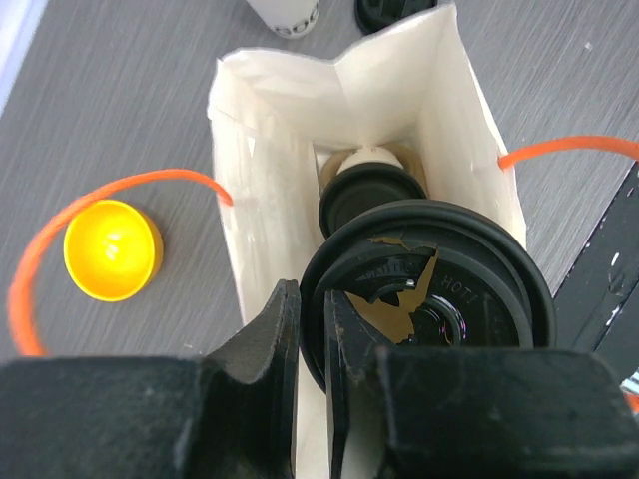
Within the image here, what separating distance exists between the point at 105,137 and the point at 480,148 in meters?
0.468

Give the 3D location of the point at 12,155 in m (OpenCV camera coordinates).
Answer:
(-0.405, -0.114, 0.510)

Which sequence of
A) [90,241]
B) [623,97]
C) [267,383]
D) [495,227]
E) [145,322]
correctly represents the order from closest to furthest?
[267,383] < [495,227] < [623,97] < [90,241] < [145,322]

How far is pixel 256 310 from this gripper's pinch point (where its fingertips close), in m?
0.068

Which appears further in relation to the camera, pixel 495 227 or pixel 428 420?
pixel 495 227

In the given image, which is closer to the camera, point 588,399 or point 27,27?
point 588,399

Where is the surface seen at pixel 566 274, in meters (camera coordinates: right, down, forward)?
(0.261, 0.035, 0.411)

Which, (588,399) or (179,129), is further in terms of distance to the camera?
(179,129)

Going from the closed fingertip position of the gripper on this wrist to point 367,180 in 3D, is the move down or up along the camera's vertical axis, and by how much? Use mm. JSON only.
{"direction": "up", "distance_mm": 65}

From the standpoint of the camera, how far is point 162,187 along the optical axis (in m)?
0.478

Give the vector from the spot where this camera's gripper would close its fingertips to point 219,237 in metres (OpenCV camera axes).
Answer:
(-0.118, -0.024, 0.320)

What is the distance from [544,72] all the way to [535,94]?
0.94 inches

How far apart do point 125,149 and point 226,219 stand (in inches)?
14.43

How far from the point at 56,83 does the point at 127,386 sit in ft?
1.982

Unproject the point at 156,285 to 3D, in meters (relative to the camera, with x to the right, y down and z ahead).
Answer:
(-0.204, 0.055, 0.485)

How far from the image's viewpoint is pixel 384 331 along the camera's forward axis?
135 millimetres

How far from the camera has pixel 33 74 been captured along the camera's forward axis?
50.1cm

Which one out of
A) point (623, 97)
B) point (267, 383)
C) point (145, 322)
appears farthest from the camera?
point (145, 322)

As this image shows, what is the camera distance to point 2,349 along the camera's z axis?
52.3cm

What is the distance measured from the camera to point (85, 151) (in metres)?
0.493

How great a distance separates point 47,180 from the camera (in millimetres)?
503

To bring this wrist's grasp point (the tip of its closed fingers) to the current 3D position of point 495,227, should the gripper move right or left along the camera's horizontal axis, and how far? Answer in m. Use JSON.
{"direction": "right", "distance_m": 0.061}

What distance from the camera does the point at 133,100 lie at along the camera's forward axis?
480mm

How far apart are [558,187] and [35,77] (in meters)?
0.644

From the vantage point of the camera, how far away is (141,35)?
1.558 ft

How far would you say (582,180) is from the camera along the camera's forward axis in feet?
1.329

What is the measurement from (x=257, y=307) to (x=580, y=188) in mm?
375
